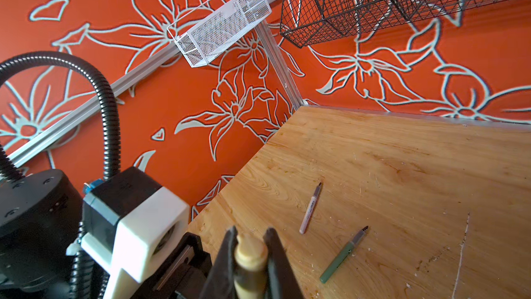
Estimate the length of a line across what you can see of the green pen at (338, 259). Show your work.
Real span: about 12.2 cm
Edge pixels: (321, 281), (367, 225)
Span in the image = sqrt((367 - 321)^2 + (281 - 225)^2) = 72 px
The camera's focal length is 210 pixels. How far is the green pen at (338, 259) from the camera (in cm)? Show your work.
Distance from the camera = focal length * real span / span in the image = 210 * 12.2 / 72 = 35.6 cm
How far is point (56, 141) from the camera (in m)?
0.511
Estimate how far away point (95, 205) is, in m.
0.106
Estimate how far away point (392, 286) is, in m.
0.307
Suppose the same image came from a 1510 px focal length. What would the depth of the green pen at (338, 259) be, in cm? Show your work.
Distance from the camera = focal length * real span / span in the image = 1510 * 12.2 / 72 = 255.9 cm
